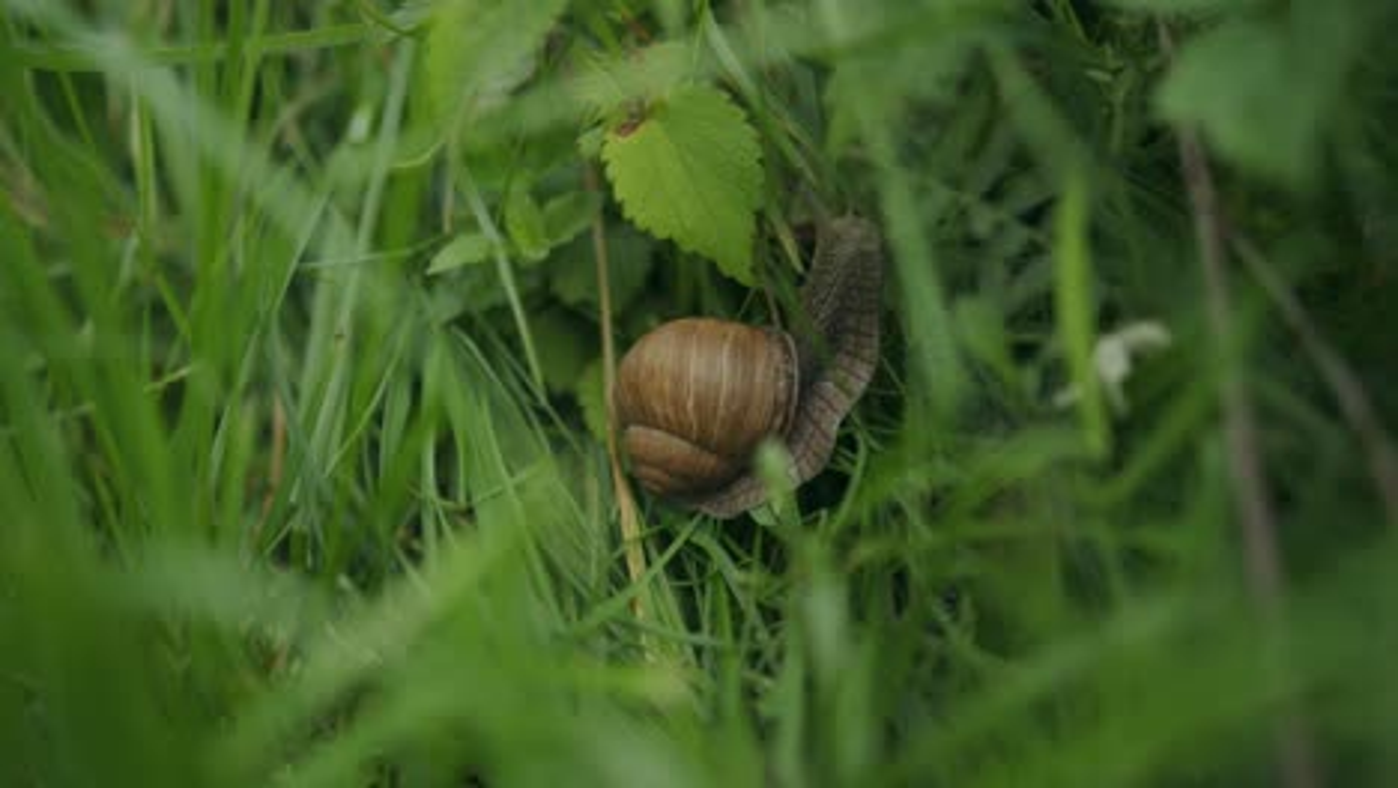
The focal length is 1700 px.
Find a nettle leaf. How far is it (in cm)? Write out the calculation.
Location: (691, 177)
Endpoints: (655, 105), (748, 282)
Span in pixels = √((748 - 655)² + (282 - 105)²) = 200 px
Actual span ≈ 4.0 cm
Distance from the camera = focal length · actual span / span in pixels = 1700 · 4.0 / 200 = 34.0 cm
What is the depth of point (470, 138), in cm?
37.2
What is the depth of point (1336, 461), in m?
0.27
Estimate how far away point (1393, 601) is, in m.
0.25
